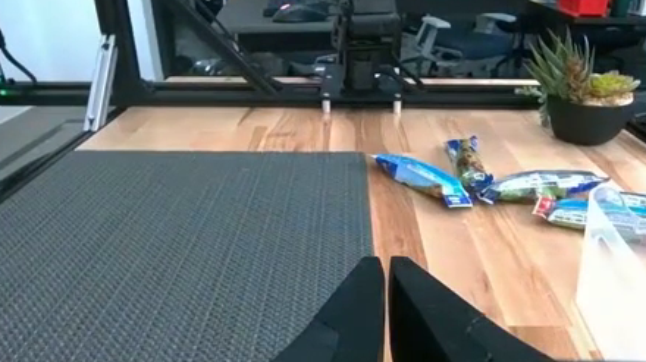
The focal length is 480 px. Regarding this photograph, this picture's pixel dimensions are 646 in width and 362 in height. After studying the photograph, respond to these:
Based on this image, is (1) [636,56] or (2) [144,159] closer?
(2) [144,159]

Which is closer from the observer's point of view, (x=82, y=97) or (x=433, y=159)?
(x=433, y=159)

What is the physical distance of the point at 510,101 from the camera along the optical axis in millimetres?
730

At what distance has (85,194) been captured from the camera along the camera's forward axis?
0.48 metres

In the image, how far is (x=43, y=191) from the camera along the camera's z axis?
1.598 feet

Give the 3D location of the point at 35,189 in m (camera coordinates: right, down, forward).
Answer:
(-0.292, 0.009, 0.491)

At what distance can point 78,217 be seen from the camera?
1.434ft

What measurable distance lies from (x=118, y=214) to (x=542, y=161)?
456 millimetres

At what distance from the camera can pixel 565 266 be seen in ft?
1.20

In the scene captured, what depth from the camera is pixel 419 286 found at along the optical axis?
86 mm

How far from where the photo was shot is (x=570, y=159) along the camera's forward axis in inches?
21.78

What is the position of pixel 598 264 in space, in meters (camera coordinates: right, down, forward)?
(0.173, 0.052, 0.293)

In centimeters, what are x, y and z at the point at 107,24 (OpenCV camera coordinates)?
(-30.2, -22.1, 68.3)

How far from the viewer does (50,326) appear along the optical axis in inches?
12.23

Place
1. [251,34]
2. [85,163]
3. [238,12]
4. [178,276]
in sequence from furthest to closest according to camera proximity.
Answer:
[238,12], [251,34], [85,163], [178,276]

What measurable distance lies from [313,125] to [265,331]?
399 mm

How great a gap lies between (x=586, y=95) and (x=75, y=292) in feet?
1.90

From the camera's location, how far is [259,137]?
2.049 ft

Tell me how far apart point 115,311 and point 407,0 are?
3.239 feet

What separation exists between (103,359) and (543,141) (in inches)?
21.39

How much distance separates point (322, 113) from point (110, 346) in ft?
1.57

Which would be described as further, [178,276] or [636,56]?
[636,56]

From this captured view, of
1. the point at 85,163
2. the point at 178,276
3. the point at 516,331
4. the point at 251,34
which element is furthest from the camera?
the point at 251,34
